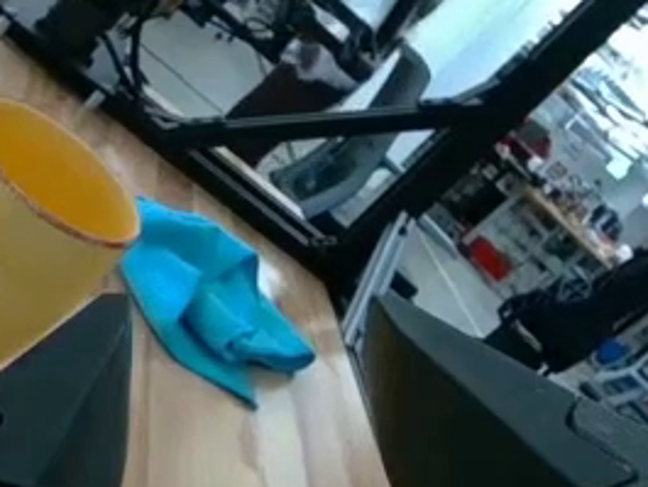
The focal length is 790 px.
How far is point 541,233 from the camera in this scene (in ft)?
14.127

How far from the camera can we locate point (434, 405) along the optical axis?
0.286ft

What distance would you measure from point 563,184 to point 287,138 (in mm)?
3750

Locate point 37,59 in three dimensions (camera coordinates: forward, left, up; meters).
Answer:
(0.710, 0.270, 0.174)

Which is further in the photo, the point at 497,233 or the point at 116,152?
the point at 497,233

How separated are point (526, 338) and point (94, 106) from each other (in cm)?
52.6

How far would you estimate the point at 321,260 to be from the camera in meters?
0.854

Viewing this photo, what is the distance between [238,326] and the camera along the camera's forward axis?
535 mm

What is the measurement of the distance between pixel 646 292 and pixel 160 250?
1.741 ft

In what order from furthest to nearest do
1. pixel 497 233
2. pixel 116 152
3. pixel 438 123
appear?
pixel 497 233
pixel 438 123
pixel 116 152

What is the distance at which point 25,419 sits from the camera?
2.64 inches

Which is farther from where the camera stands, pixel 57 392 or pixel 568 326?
pixel 568 326

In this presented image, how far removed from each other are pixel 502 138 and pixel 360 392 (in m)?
0.300

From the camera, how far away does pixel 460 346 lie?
0.093m

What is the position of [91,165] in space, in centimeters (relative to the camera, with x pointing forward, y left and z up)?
(34.1, 10.4, 3.5)

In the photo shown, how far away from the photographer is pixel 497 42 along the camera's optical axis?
353.8 centimetres

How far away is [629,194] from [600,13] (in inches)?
144.00

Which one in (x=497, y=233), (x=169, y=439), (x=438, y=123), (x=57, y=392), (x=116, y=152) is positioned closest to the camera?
(x=57, y=392)

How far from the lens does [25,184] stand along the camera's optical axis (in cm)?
32.8

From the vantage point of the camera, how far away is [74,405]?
2.77 inches

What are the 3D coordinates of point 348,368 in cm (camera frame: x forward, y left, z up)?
(71.6, -1.8, -10.9)

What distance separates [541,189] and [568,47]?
11.972ft

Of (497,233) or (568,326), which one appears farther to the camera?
(497,233)
